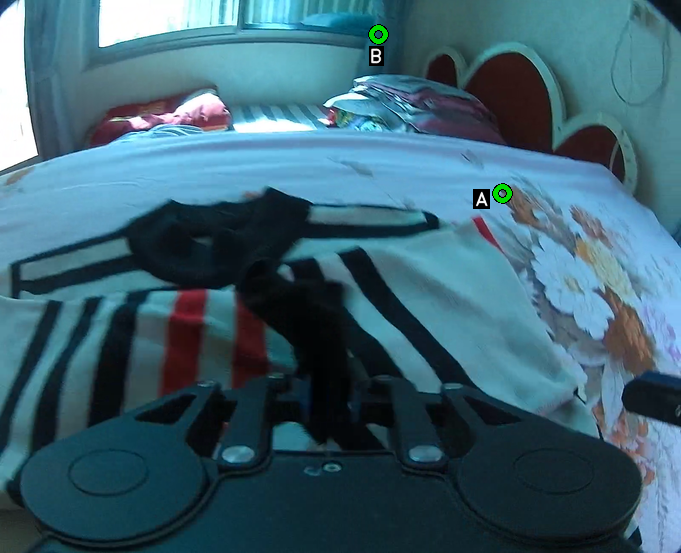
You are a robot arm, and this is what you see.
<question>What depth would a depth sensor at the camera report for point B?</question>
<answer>That's 134.1 centimeters.</answer>
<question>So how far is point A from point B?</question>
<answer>It comes to 160.3 centimeters.</answer>
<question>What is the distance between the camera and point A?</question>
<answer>Maybe 38.5 centimeters.</answer>
